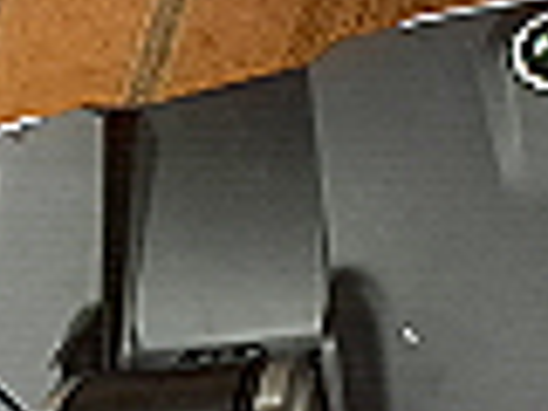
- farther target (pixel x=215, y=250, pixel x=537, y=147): Pixel x=215, y=250
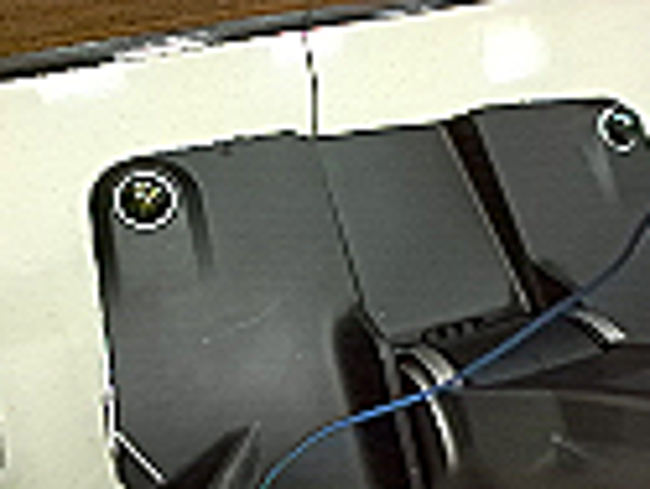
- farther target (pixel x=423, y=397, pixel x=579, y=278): Pixel x=579, y=278
